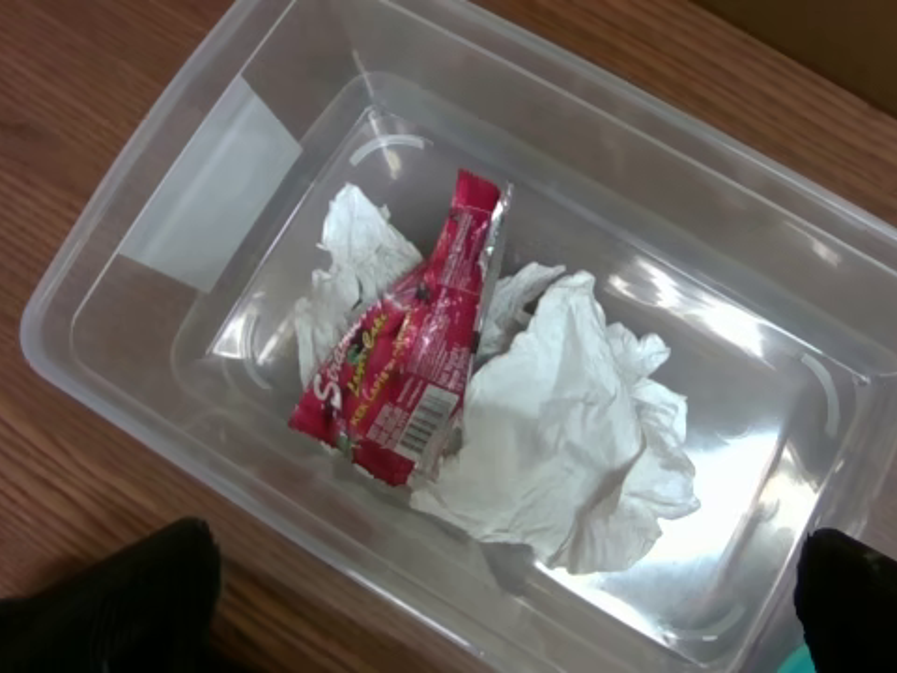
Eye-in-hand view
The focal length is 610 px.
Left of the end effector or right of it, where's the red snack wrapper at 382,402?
Left

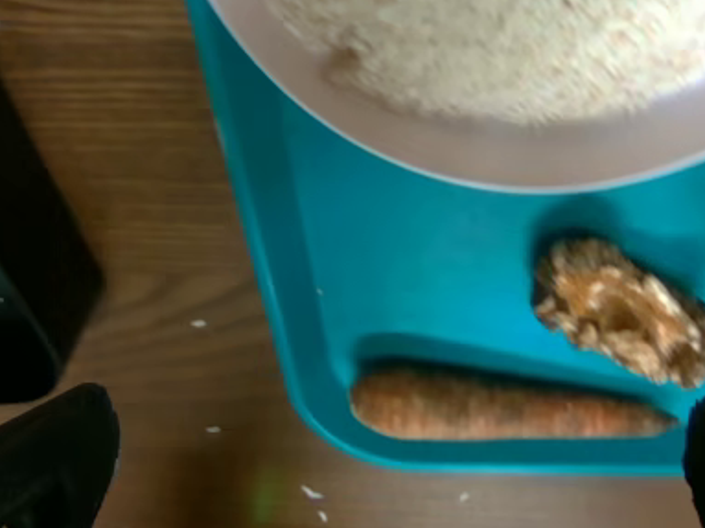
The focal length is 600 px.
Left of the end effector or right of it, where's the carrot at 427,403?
Right

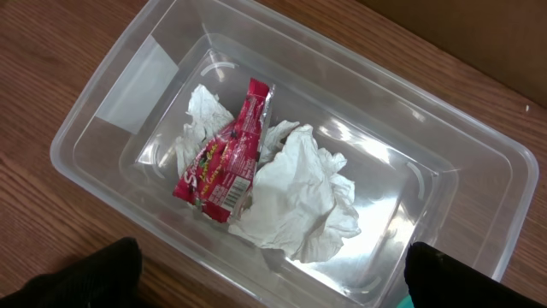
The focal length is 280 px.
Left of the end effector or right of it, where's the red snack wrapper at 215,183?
Left

